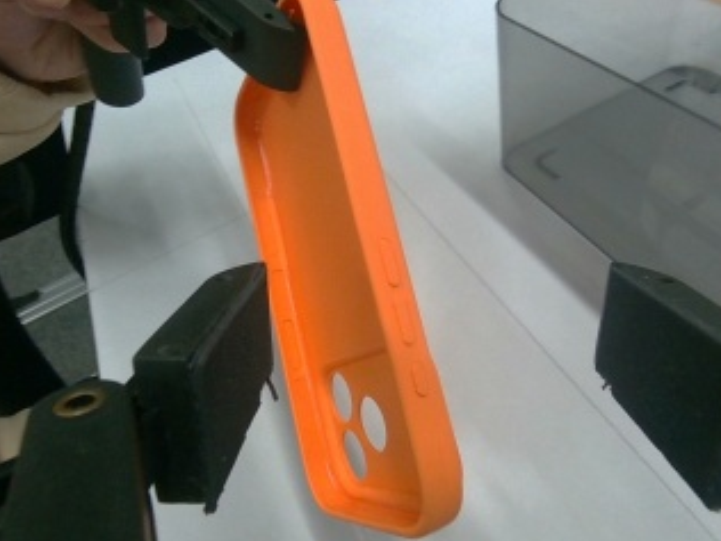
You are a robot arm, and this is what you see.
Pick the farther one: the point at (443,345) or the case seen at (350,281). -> the point at (443,345)
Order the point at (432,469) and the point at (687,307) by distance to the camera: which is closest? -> the point at (687,307)
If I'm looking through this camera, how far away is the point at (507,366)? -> 226 mm
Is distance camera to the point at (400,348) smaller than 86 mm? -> no
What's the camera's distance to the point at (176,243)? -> 328 mm
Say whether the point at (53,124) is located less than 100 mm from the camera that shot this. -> no
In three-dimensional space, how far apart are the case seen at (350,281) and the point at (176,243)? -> 210 mm
